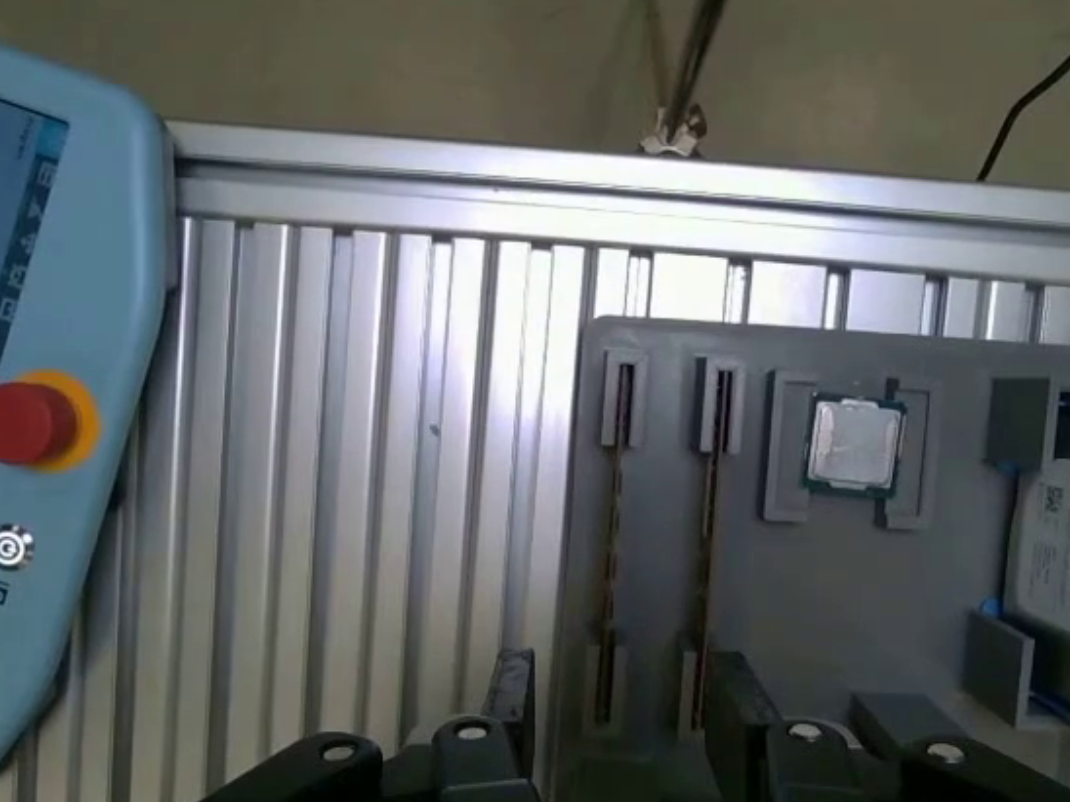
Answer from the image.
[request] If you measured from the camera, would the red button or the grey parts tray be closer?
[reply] red button
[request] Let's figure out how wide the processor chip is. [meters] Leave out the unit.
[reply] 0.034
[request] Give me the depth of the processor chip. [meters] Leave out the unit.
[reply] 0.289
